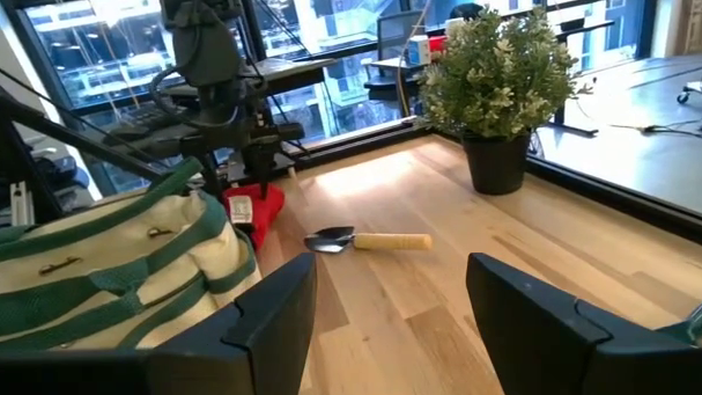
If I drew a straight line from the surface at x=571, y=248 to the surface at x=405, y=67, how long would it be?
2261 millimetres
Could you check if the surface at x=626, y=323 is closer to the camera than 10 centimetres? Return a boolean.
True
